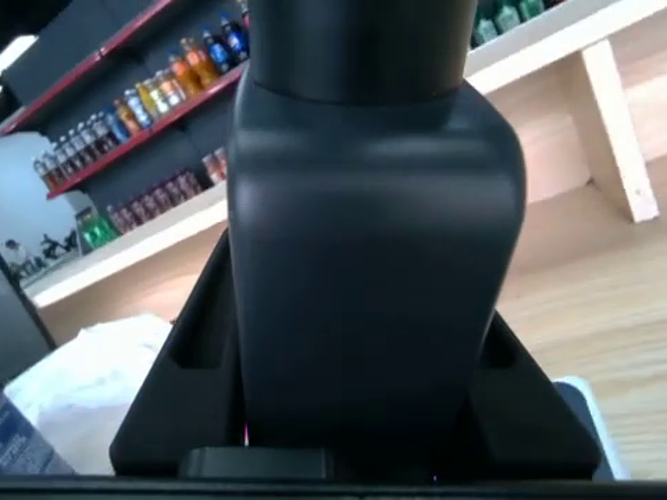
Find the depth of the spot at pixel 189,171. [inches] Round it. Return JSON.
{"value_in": 84}
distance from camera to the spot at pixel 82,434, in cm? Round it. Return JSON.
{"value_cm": 42}
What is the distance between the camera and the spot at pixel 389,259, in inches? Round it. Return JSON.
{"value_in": 2}
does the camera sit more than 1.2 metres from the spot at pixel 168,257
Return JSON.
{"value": false}
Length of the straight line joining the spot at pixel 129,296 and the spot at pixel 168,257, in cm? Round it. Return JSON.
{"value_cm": 12}
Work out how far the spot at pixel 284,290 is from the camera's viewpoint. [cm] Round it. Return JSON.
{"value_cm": 6}
